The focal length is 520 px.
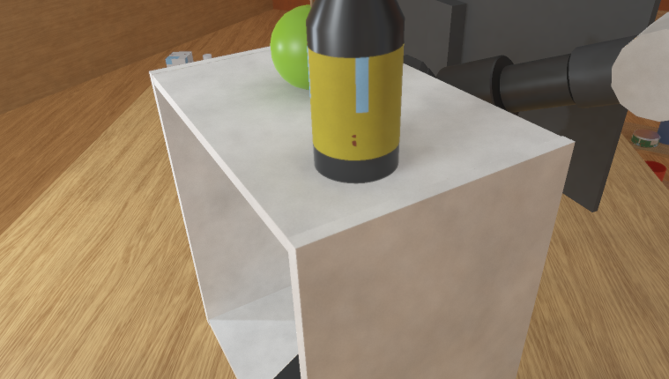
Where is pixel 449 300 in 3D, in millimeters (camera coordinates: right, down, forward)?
(74, 72, 335)

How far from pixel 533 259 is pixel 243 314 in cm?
36.7

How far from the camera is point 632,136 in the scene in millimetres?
1876

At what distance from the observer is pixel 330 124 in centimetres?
27.5

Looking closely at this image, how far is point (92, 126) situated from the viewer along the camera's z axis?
264.9cm

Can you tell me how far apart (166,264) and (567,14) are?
0.59m

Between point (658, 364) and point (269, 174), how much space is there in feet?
1.63

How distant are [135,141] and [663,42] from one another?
2.971 ft

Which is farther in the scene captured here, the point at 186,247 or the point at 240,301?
the point at 186,247

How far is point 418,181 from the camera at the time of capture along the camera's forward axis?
291mm

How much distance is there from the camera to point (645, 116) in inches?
15.91

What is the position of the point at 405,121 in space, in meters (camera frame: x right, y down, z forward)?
(0.049, -0.047, 0.355)

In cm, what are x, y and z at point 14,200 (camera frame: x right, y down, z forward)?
(-129.8, 4.5, 208.7)

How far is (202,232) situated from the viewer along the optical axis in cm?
55.0

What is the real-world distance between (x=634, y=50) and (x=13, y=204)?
7.402 feet

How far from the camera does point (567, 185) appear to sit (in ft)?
2.15

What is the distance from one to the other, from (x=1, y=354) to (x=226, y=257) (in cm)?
28.3

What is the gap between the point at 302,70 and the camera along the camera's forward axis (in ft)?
1.23

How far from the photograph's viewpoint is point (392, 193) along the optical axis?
0.923ft

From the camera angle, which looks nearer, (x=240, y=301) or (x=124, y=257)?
(x=240, y=301)
